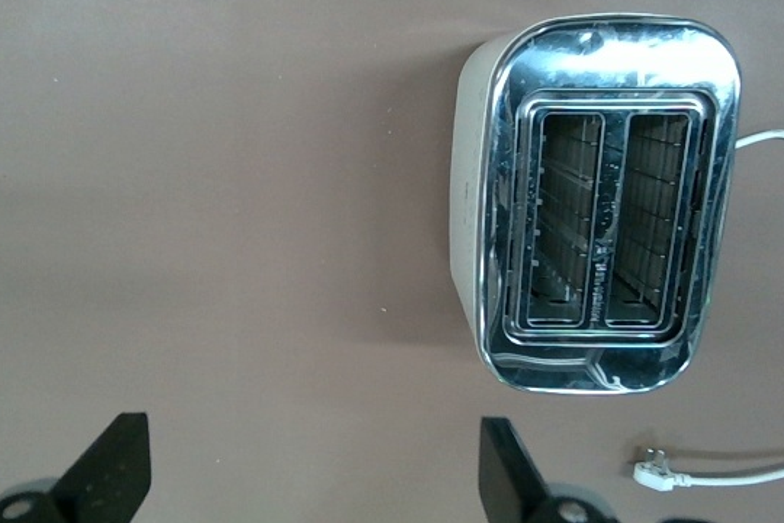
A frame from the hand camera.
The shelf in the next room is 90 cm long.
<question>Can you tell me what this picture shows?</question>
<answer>A shiny two-slot toaster with pale sides sits on a plain brownish surface, with a white plug and cord lying nearby and two dark gripper fingers at the bottom edge.</answer>
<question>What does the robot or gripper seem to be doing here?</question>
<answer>Unclear, perhaps approaching a toaster</answer>
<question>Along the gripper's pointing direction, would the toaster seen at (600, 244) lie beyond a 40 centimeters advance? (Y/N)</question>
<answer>N</answer>
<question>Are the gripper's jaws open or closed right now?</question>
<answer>Open, wide apart</answer>
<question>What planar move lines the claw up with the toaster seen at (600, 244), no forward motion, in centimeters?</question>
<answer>17.0 centimeters to the right and 2.4 centimeters up</answer>
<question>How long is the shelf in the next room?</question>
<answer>The shelf in the next room is 90 cm long.</answer>
